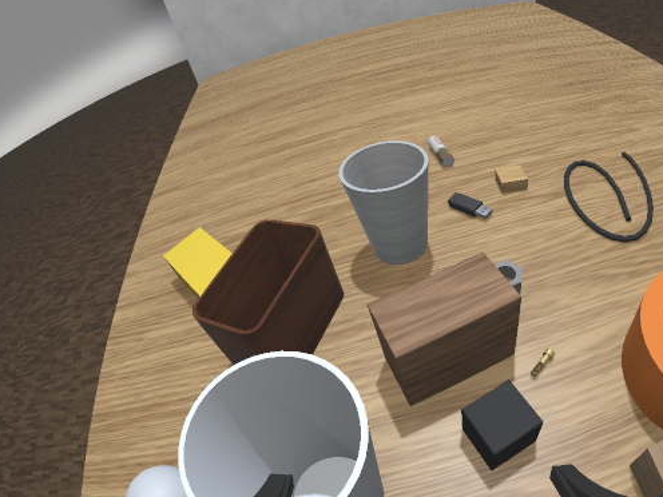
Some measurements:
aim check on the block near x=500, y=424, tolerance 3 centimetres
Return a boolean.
False
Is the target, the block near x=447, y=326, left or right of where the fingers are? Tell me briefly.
Right, as far as I can tell.
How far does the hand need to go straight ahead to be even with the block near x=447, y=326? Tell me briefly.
9.7 centimetres from the fingertips.
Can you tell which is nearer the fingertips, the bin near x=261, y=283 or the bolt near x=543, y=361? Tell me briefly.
Closer one's the bolt.
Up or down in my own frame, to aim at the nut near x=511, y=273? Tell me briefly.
The gripper should go up.
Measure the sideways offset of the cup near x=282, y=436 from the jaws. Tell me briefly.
Roughly 7.3 centimetres to the left.
